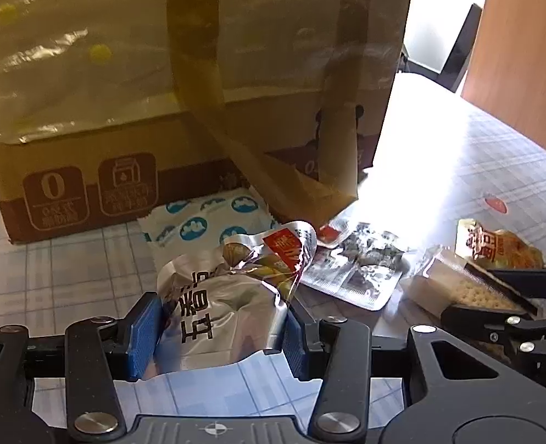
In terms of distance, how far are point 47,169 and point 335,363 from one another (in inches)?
7.53

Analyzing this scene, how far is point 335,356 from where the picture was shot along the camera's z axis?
8.8cm

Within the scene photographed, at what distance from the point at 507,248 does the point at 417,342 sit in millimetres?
246

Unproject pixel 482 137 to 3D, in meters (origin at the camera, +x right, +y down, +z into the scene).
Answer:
(0.273, -0.105, 0.473)

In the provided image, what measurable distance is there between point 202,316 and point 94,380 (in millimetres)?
56

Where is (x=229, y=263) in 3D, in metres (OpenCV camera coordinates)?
(-0.014, 0.014, 0.138)

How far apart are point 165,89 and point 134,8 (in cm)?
4.9

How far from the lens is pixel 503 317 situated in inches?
7.27

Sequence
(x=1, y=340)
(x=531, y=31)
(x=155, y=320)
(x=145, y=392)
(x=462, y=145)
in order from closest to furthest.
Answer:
1. (x=1, y=340)
2. (x=155, y=320)
3. (x=145, y=392)
4. (x=462, y=145)
5. (x=531, y=31)

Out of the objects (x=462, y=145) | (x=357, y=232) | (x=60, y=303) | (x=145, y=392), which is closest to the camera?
(x=145, y=392)

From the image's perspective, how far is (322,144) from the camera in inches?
11.34

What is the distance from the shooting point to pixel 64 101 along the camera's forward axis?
0.183 meters

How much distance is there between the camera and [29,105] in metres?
0.173

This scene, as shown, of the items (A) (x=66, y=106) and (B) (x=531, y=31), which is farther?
(B) (x=531, y=31)

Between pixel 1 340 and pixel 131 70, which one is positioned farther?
pixel 131 70

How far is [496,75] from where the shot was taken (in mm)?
583

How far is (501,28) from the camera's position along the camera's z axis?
545mm

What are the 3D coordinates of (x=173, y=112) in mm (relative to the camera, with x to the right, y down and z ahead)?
(-55, -61, 219)

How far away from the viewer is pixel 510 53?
543mm

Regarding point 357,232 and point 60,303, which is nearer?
point 60,303

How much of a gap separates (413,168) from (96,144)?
11.30 inches

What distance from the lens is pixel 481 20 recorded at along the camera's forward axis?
57.8 cm

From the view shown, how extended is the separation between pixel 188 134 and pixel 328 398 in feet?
0.645
